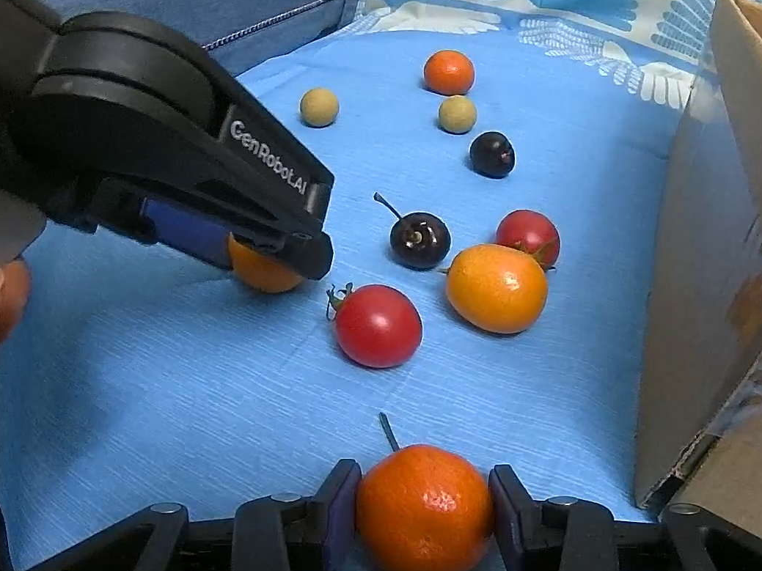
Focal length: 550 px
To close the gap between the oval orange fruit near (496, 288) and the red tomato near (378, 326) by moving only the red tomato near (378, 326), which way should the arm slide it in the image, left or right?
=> right
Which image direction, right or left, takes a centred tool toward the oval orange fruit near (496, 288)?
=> right
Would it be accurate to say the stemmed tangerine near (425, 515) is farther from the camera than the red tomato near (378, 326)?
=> no
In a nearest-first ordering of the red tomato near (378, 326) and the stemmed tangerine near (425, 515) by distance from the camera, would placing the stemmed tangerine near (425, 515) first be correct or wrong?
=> correct
